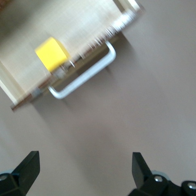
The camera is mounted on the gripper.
I can touch the block near (51, 53) with my fingertips by moving 81 mm to the left, 132 mm up and 170 mm forward.
